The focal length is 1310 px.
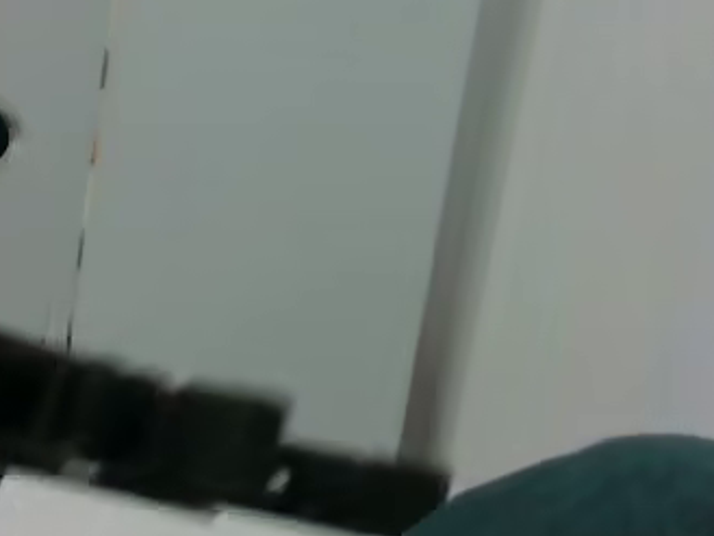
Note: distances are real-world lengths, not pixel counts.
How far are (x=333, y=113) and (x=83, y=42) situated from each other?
0.209 m

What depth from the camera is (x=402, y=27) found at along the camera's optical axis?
106.9cm

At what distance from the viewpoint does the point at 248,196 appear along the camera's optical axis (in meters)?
1.087

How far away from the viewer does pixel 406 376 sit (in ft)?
3.740

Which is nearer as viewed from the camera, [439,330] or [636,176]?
[636,176]

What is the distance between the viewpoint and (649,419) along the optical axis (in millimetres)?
860

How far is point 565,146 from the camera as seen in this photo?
0.992 meters

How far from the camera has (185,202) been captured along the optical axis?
108.4 centimetres

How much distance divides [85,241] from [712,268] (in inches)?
20.42

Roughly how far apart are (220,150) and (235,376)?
0.639 ft

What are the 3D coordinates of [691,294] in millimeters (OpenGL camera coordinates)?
(207, -16, -825)

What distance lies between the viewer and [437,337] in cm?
114.2

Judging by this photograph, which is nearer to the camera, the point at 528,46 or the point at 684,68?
the point at 684,68

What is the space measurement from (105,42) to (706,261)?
51.1 cm

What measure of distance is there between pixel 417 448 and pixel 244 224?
254 mm

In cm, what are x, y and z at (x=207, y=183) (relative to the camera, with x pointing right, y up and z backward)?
(-12.4, 7.0, -108.2)

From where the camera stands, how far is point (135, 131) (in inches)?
42.02

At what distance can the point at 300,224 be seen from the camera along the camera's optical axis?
1096 mm

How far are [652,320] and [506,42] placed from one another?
1.060 ft

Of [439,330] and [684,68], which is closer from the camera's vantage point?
[684,68]

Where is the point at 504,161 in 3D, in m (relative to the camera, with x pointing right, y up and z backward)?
(0.122, 0.088, -1.093)
